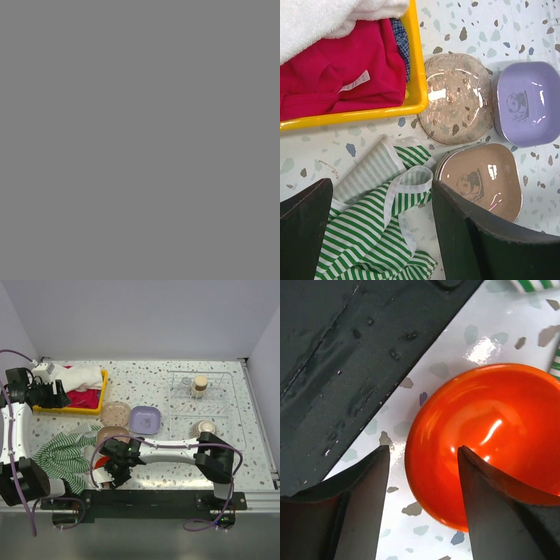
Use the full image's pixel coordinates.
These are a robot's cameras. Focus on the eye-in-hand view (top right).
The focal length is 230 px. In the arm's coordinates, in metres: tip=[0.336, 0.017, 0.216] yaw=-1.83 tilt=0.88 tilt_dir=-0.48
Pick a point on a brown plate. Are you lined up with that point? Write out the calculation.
Brown plate: at (482, 187)
Going straight down, the gripper lands at: (350, 162)
Offset right in the picture ≈ 0.222 m
Offset up in the picture ≈ -0.046 m
Picture right, in the arm's axes = (cos(yaw), sin(yaw)) = (cos(-1.83), sin(-1.83)) = (-0.256, -0.967)
Picture up, in the arm's axes = (-sin(yaw), cos(yaw)) = (0.967, -0.256)
Move = offset right × picture right + offset up × picture up = 0.222 × (-0.256, -0.967) + (-0.046) × (0.967, -0.256) = (-0.101, -0.203) m
New position = tip + move = (0.336, 0.017) + (-0.101, -0.203) = (0.235, -0.186) m
Length of the move = √((-0.101)² + (-0.203)²) = 0.227 m
Lined up (within 0.02 m)? 0.227 ≥ 0.02, so no
